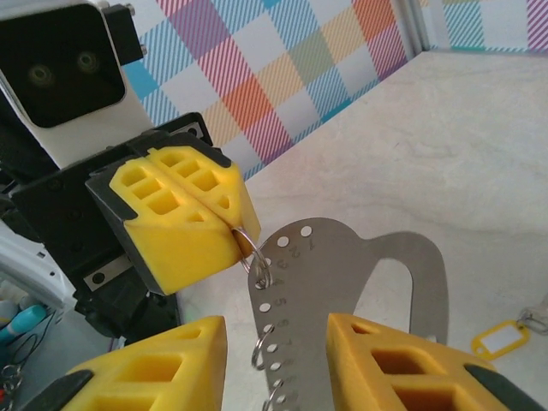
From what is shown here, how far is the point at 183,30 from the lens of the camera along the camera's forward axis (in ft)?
2.06

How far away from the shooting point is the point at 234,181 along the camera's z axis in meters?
0.13

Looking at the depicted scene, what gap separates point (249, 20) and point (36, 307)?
0.76m

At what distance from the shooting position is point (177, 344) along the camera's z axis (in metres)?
0.07

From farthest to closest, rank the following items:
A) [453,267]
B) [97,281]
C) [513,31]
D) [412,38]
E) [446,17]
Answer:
[412,38]
[446,17]
[513,31]
[453,267]
[97,281]

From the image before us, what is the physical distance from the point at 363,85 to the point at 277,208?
1.364 ft

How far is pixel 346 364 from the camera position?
0.224 feet

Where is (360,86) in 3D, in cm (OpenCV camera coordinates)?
(21.6, -29.0, 80.6)

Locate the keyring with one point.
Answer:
[265, 276]

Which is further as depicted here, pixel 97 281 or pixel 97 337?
pixel 97 337

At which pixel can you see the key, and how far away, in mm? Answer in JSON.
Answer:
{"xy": [501, 338], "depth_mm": 292}

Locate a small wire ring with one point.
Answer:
(250, 248)

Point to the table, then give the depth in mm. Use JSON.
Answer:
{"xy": [479, 128], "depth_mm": 490}

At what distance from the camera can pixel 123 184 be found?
133mm

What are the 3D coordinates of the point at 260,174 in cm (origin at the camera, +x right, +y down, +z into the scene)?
(-2.0, -7.0, 72.8)

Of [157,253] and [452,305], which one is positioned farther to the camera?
[452,305]

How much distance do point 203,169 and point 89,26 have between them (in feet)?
0.23

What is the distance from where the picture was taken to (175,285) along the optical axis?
0.12 m

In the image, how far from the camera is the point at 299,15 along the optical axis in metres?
0.69

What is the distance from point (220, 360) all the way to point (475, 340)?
0.30m

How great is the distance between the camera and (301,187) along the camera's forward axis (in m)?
0.61
